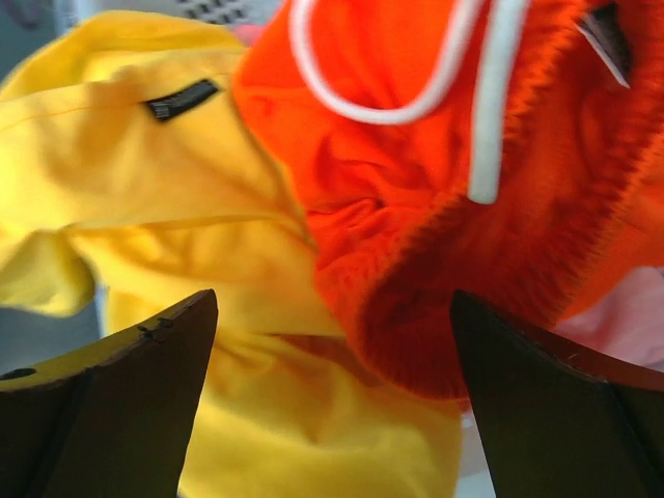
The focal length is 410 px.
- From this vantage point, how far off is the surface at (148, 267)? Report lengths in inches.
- roughly 7.0 inches
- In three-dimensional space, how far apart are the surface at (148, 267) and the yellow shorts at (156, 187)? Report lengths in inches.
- roughly 1.4 inches
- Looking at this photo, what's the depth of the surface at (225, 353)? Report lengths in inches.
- roughly 7.1 inches
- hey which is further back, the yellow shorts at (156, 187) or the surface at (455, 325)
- the yellow shorts at (156, 187)
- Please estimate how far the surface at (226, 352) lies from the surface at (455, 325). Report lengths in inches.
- roughly 4.0 inches
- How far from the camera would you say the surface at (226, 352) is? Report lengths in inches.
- roughly 7.1 inches
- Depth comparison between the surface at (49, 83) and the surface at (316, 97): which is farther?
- the surface at (49, 83)
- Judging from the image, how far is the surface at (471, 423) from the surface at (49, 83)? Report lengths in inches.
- roughly 11.3 inches
